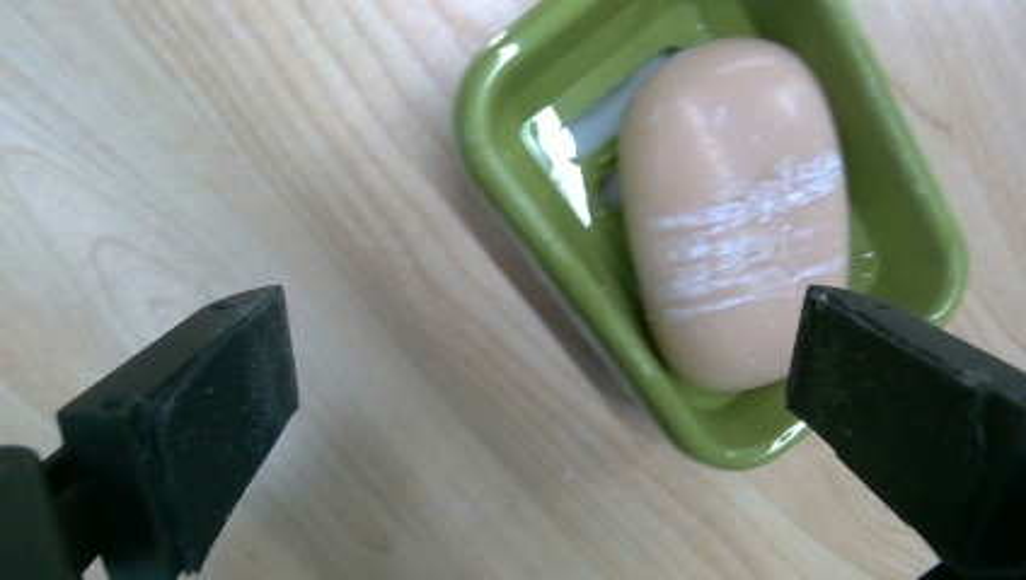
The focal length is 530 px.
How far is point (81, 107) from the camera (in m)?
0.13
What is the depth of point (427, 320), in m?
0.16
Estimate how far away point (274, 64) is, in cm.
13.9
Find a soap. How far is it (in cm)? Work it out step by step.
Position in the image: (731, 163)
Edges: (718, 39), (755, 385)
Span in the image = √((755 - 718)² + (385 - 39)²) = 348 px
Physical span ≈ 8.9 cm
Distance = focal length · physical span / span in the image = 530 · 8.9 / 348 = 13.6 cm
